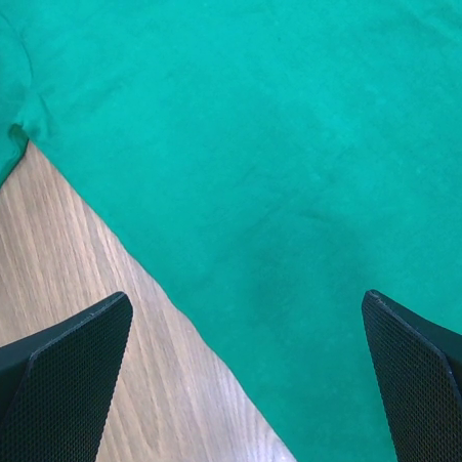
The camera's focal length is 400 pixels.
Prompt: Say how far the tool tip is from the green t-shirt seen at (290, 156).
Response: 137 mm.

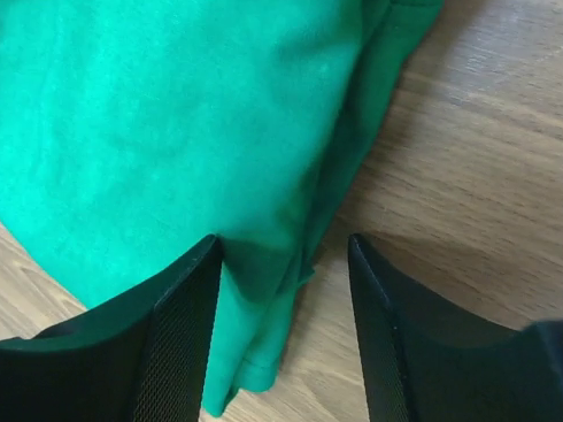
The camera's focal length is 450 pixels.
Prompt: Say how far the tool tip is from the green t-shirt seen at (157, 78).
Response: 67 mm.

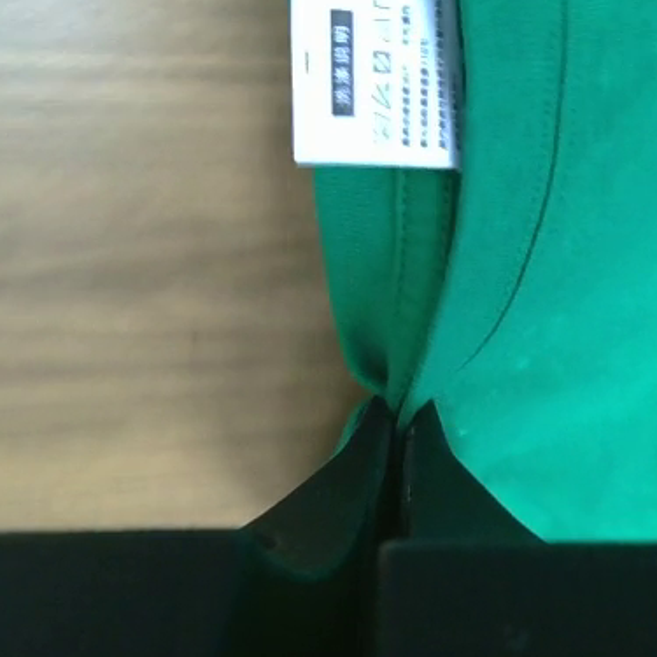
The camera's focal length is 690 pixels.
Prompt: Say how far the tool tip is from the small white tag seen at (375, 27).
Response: 77 mm.

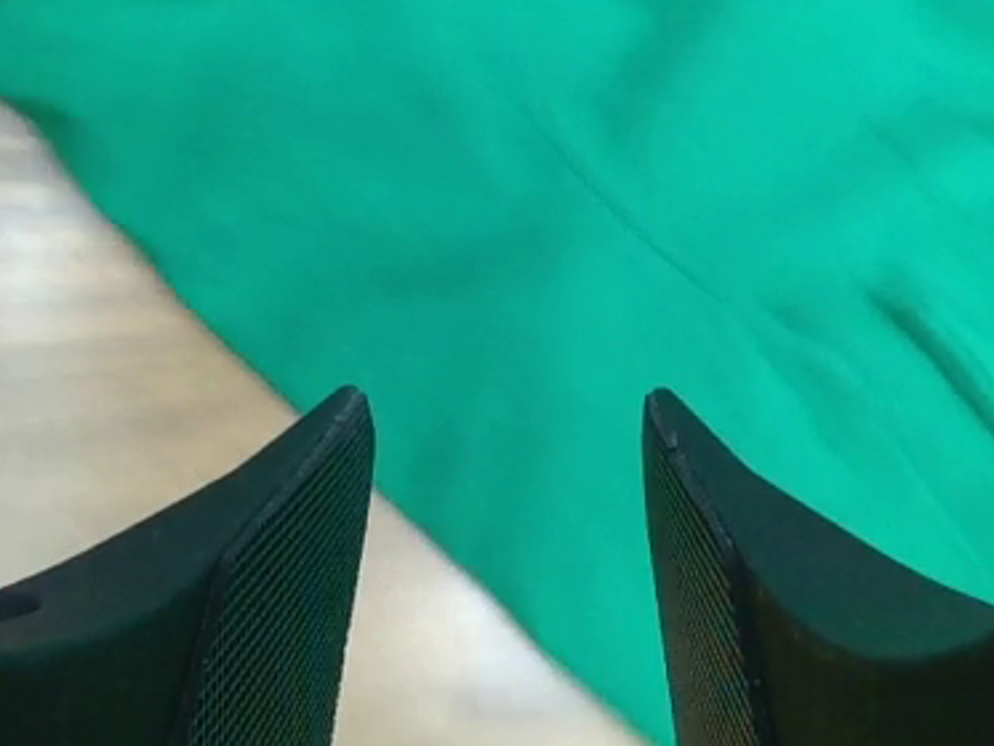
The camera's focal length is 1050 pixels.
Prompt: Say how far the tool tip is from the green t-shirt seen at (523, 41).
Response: 130 mm.

